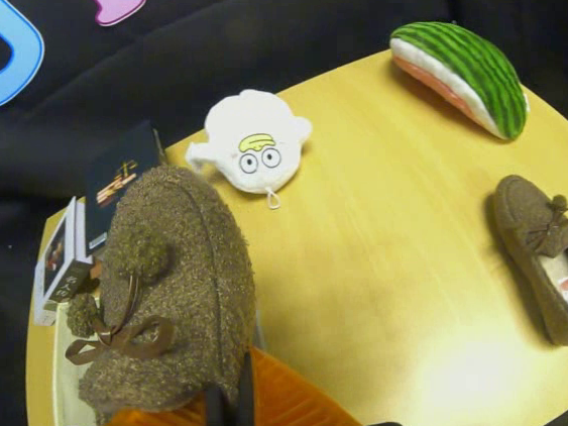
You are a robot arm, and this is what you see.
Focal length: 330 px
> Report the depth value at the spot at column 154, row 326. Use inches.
4.3 in
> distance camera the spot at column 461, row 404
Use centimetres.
25.1 cm
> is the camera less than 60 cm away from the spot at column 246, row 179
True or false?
true
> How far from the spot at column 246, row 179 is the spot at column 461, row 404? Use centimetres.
43.7 cm
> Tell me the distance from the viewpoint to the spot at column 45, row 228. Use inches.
30.2 in
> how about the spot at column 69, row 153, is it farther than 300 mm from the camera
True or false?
true
